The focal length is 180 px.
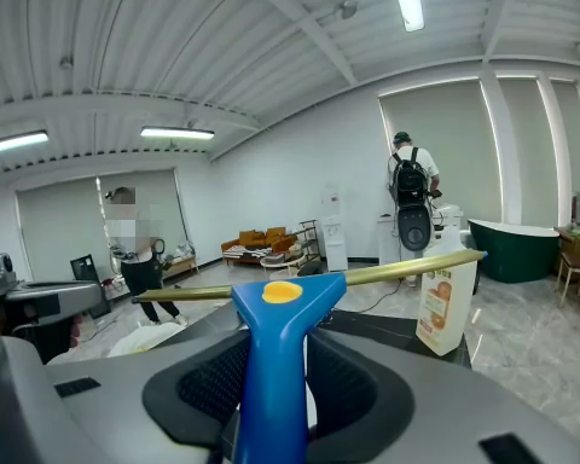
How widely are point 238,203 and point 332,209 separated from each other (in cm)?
254.1

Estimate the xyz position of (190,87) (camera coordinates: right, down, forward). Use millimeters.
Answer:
(-1300, -1951, 1900)

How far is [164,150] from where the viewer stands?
11.538 feet

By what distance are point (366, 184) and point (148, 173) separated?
4.528m

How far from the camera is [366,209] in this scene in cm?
282.4

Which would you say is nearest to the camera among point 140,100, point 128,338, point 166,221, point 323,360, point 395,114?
point 323,360

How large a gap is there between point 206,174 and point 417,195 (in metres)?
4.645

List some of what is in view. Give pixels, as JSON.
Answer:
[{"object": "blue handle", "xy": [268, 400]}, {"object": "long brass-coloured blade", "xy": [396, 273]}]

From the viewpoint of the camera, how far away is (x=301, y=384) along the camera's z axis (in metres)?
0.076

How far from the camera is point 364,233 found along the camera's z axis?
114.65 inches

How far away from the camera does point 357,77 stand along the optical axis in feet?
7.257

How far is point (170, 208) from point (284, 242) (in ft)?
9.565

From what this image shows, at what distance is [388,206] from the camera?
2.625 metres

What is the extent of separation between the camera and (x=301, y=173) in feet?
10.955

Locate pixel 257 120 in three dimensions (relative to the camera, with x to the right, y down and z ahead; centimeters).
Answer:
(-62.0, -224.6, 333.1)

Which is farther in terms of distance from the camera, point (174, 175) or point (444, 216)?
point (174, 175)

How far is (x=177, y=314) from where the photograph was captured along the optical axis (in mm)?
2038

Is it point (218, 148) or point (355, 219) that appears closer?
point (355, 219)
